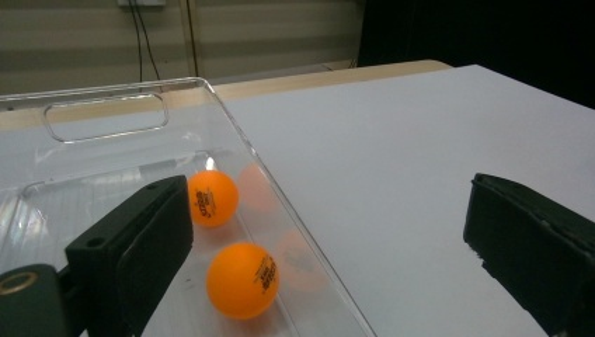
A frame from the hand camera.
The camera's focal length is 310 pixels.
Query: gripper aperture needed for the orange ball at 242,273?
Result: Approximately 3.8 cm
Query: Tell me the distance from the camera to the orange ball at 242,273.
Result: Approximately 15.5 cm
